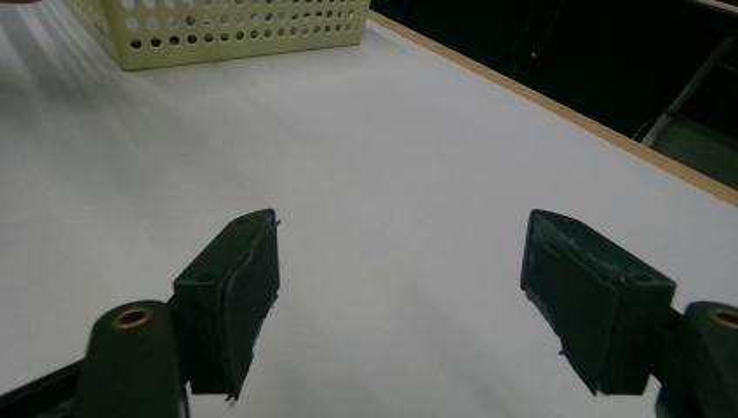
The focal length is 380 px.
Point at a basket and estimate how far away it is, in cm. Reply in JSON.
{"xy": [216, 28], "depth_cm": 33.9}
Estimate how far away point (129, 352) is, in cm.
5.6
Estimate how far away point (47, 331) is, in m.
0.148
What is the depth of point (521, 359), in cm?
17.8
